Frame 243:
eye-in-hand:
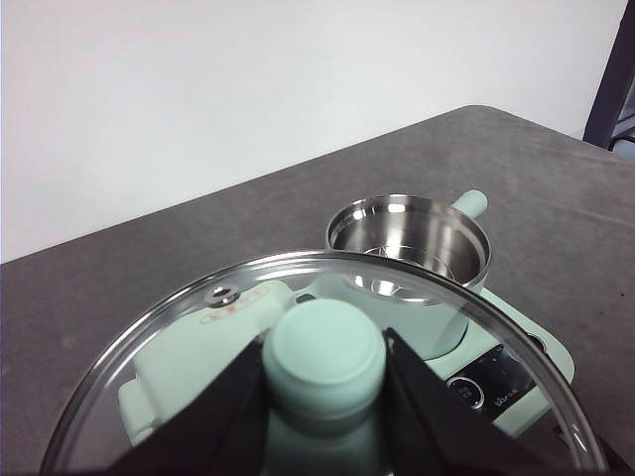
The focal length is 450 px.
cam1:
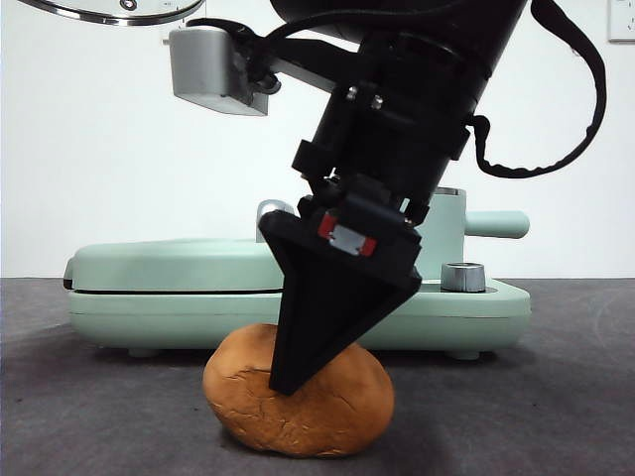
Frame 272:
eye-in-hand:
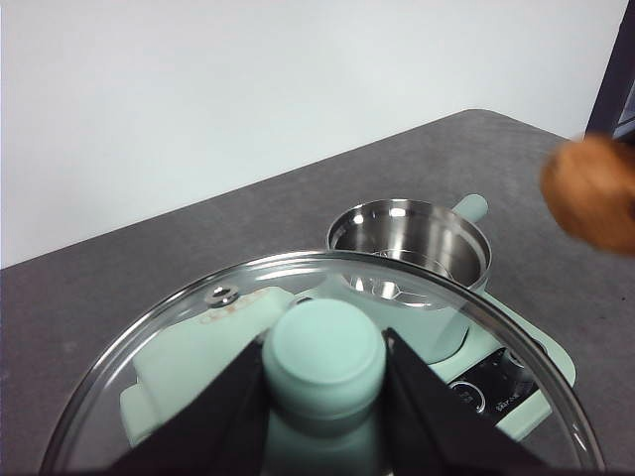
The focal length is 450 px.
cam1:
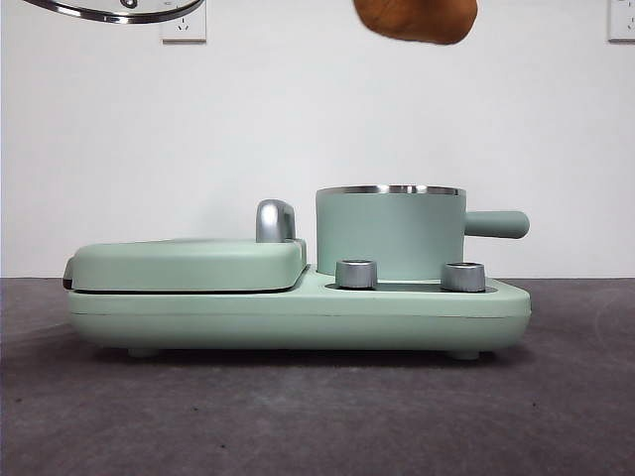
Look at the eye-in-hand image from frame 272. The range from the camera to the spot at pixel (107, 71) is 23.2 inches.
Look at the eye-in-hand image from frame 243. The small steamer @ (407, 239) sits 19.4 inches from the camera.
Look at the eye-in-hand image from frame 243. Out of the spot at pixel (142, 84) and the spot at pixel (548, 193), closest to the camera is the spot at pixel (142, 84).
